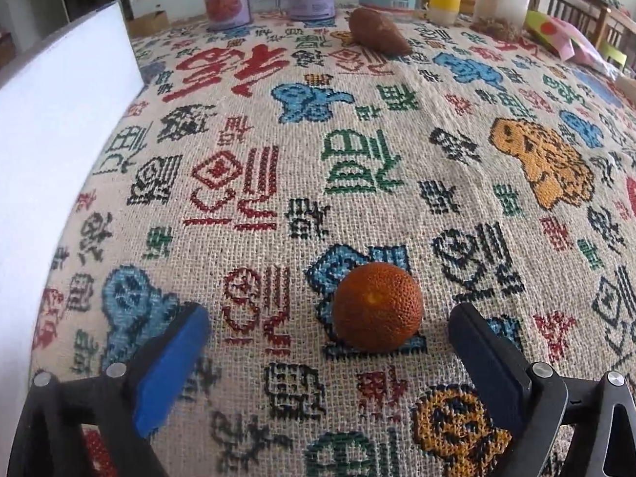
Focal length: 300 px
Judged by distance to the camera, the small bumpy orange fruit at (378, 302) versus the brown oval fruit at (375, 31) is closer.
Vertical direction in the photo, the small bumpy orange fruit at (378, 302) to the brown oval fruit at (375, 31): up.
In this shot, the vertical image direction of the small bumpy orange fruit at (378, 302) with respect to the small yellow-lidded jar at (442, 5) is down.
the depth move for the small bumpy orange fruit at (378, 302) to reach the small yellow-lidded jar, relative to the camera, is farther
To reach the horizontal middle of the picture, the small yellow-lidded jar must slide left.
